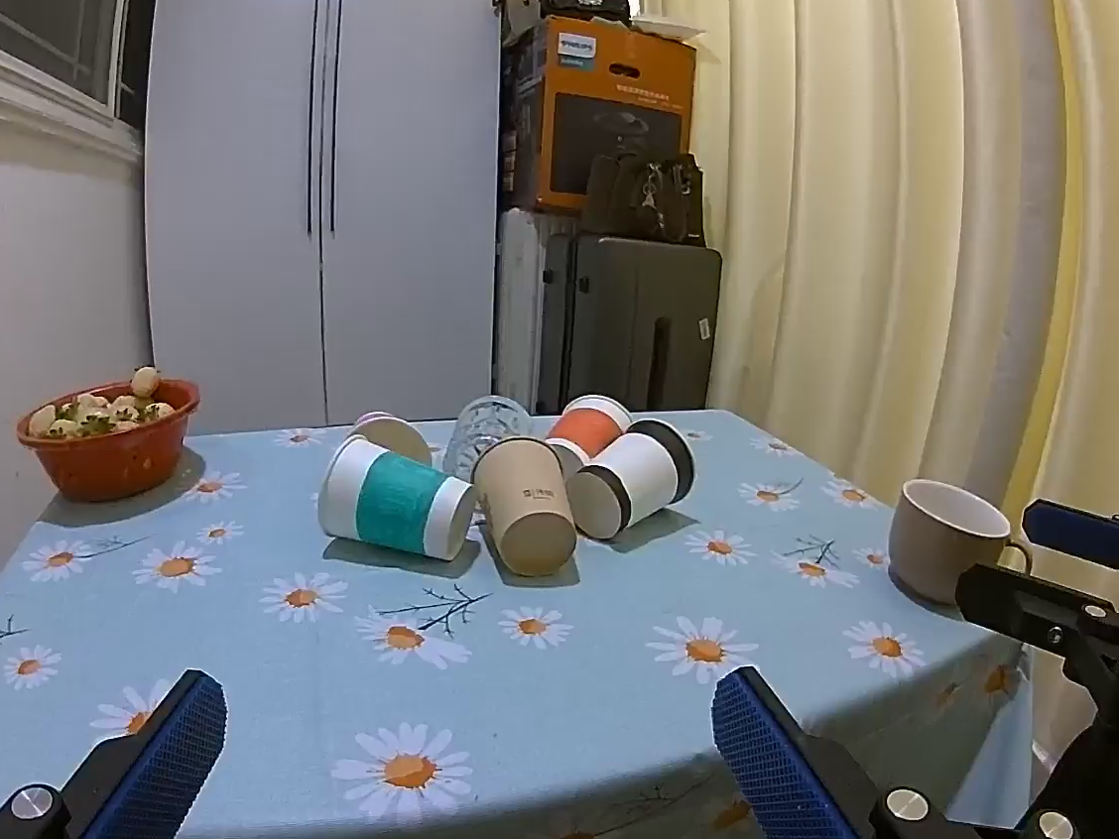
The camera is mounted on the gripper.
### If the orange-banded cup near (588,426) is towed to the left on screen, is it being pulled toward the beige mug?
(A) yes (B) no
(B)

### Would it be false to say the orange-banded cup near (588,426) is to the right of the teal-banded cup near (393,502) from the camera's view?
(A) yes (B) no
(B)

### If someone named the wrong side of the beige mug for the teal-banded cup near (393,502) from the camera's view, which side would a correction say: left or right?
(A) left (B) right
(A)

